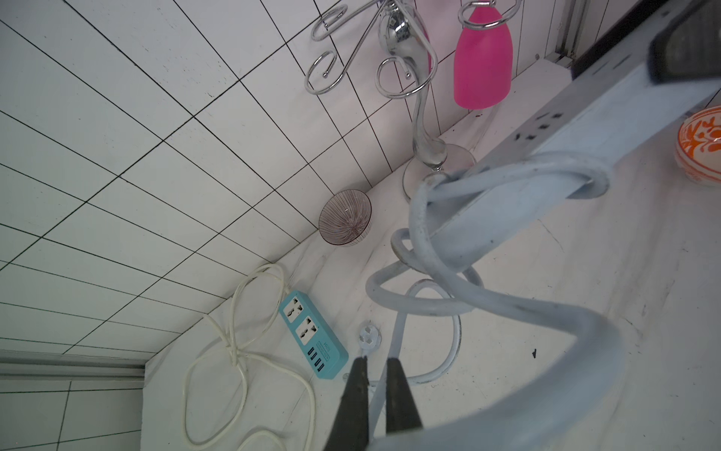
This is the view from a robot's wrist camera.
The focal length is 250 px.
gripper advance to level with the small plug: 23.0 cm.
the small plug side-to-side offset: 0.6 cm left.
